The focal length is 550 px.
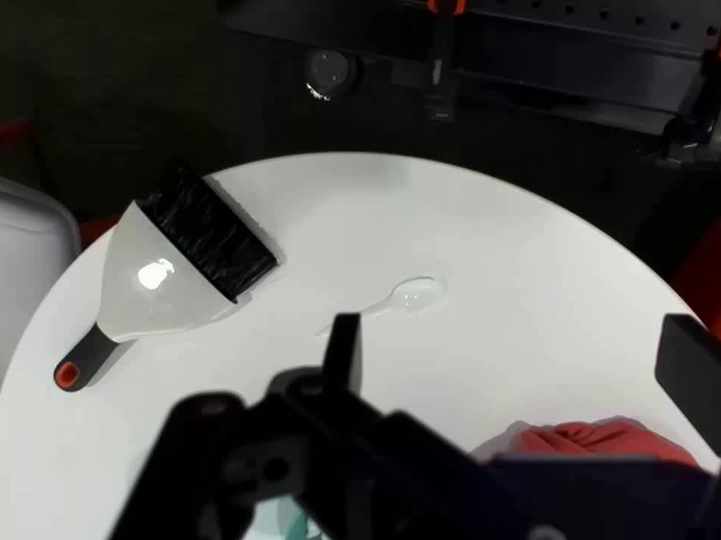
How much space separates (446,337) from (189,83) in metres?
1.05

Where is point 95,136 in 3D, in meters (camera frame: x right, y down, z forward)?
(-0.639, -0.326, 1.397)

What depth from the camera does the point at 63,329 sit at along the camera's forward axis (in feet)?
2.07

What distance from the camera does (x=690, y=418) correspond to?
0.14 m

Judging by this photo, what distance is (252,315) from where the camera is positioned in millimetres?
586

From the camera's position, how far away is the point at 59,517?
67.9 cm

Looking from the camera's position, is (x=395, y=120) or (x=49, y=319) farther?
(x=395, y=120)

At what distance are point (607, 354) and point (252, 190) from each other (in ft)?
1.27

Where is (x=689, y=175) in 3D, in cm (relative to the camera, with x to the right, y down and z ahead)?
(73.0, -21.1, 117.1)

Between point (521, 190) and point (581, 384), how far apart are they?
0.20 meters

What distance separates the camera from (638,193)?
1199mm

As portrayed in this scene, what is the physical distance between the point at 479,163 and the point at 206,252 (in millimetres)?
844

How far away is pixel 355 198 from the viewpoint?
1.789ft

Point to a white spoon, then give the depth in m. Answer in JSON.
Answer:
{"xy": [411, 294], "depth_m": 0.552}

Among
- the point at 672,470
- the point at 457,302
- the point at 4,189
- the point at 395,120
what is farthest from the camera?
the point at 395,120

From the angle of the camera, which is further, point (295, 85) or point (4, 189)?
point (295, 85)

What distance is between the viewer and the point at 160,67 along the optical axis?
133.9 centimetres

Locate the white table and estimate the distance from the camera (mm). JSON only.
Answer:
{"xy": [544, 300], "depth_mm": 527}

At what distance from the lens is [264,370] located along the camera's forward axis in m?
0.59
